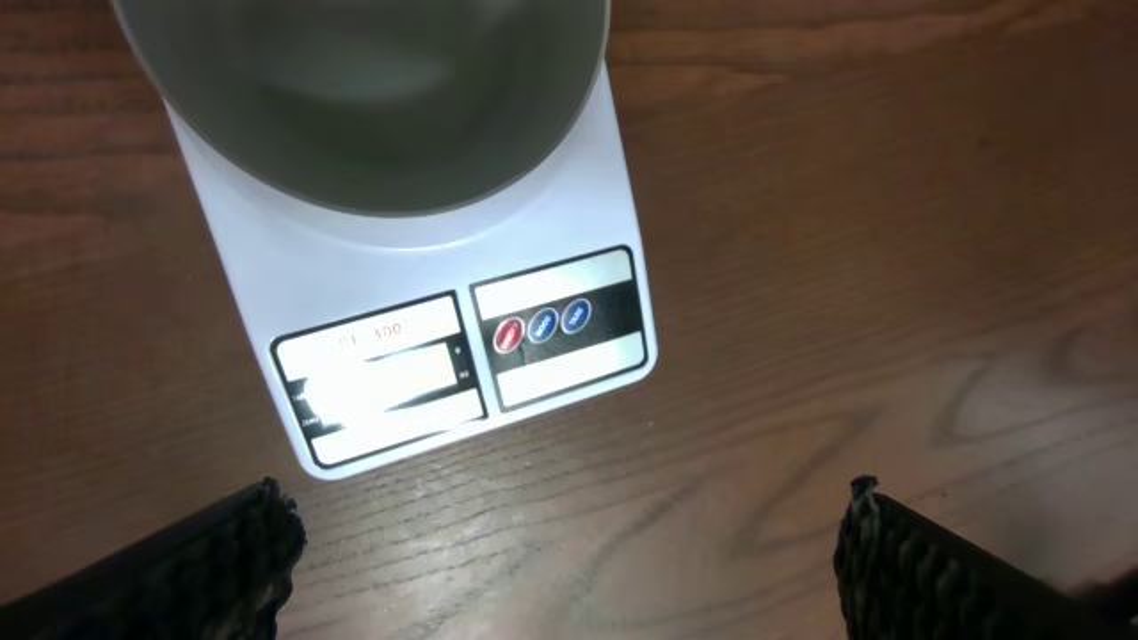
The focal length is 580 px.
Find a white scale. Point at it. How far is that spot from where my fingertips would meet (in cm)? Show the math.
Where the fingertips would meet: pixel (567, 525), depth: about 9.5 cm
White scale: pixel (445, 322), depth: about 22.1 cm
Forward = object depth - fingertip depth = 22.1 - 9.5 = 12.6 cm
Right of the fingertips: about -4.8 cm
Down from the fingertips: about -3.3 cm
Straight-line distance = sqrt(forward^2 + right^2 + down^2) = sqrt(12.6^2 + (-4.8)^2 + (-3.3)^2) = 13.9 cm
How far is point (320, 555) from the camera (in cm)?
24.0
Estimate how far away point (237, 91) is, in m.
0.161
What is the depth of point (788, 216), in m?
0.284
